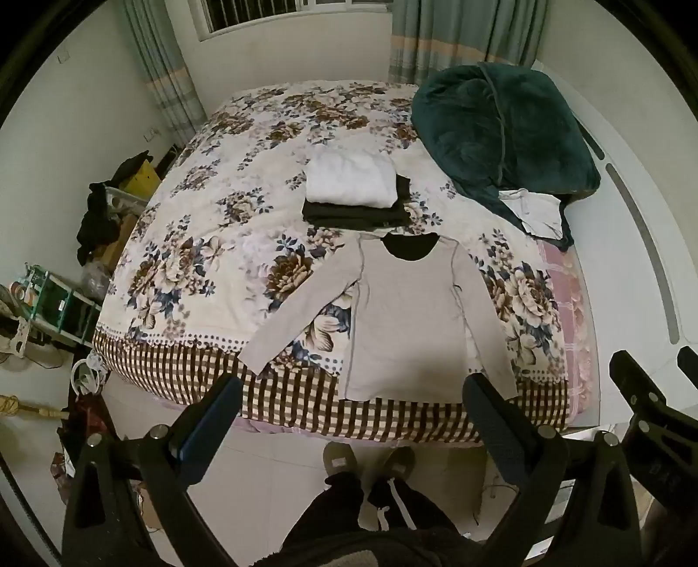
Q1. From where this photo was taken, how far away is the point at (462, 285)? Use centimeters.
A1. About 74.9 centimeters

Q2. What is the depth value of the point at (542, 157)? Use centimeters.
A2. About 75.1 centimeters

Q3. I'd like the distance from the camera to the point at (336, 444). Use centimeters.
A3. About 101.1 centimeters

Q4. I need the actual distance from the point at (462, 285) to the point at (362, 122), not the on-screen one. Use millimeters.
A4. About 905 millimeters

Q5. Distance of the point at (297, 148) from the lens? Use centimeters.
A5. About 102.1 centimeters

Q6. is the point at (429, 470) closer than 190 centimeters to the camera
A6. Yep

